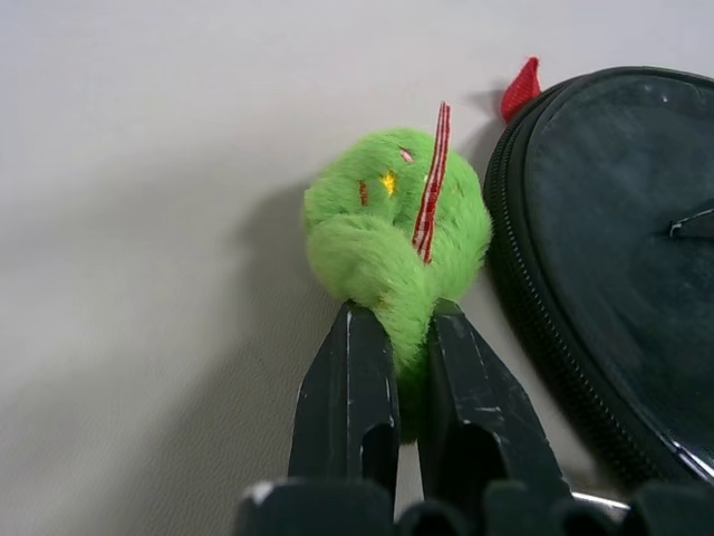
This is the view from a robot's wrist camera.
1. How far back from the lens is the surface at <672, 159>? Use cm. No need to be exact.
Measured from the camera, the surface at <672, 159> is 16 cm away.
2. Compute the depth of the surface at <54, 423> in camera coordinates. Use cm. No need to be exact.
From the lens, the surface at <54, 423> is about 9 cm away.
3. How far away does the surface at <471, 192> sit from the point where this was shot? Use cm. No need to be exact.
Relative to the camera, the surface at <471, 192> sits at a depth of 11 cm.
4. What's the straight distance from the surface at <512, 136> over to the surface at <528, 267>? Use cm. No need to be exact.
The segment joining the surface at <512, 136> and the surface at <528, 267> has a length of 5 cm.
